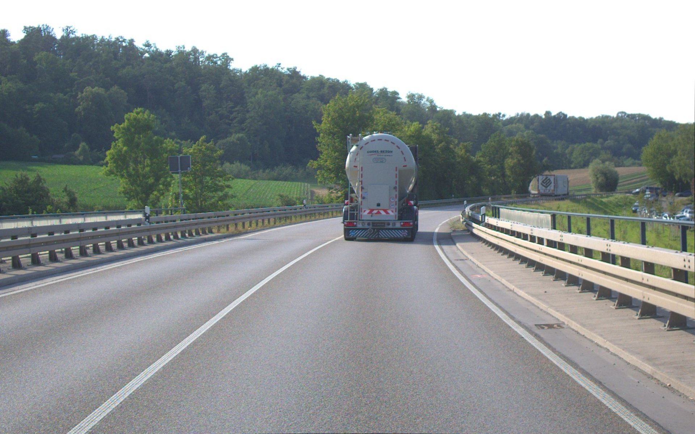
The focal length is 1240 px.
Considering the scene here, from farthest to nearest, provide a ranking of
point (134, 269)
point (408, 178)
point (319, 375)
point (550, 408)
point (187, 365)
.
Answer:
point (408, 178) > point (134, 269) > point (187, 365) > point (319, 375) > point (550, 408)

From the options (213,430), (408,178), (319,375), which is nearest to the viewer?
(213,430)

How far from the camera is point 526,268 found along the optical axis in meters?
25.1

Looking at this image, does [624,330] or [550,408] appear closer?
[550,408]

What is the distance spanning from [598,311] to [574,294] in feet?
8.86

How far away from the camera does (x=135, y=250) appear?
107ft

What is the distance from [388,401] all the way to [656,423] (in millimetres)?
1987

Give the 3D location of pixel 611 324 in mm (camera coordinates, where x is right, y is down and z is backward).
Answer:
(3090, 1292, -14391)

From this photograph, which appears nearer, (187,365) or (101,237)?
(187,365)

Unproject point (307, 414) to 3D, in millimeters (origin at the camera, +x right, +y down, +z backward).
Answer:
(-273, 1451, -8973)

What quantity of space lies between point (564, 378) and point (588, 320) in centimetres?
430

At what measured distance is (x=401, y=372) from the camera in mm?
10975

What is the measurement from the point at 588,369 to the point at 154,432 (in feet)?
15.8

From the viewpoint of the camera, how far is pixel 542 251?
2302 centimetres

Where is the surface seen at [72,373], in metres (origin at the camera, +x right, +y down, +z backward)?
(-2.36, 1.39, -10.76)

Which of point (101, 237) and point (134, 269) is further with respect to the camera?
point (101, 237)

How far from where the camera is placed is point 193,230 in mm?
43117

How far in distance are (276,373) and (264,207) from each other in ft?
158

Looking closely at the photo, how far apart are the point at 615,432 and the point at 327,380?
115 inches

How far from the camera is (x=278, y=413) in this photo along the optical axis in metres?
8.89

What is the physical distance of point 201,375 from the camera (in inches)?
423

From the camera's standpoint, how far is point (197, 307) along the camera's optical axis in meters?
17.3

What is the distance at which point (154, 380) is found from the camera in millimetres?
10455
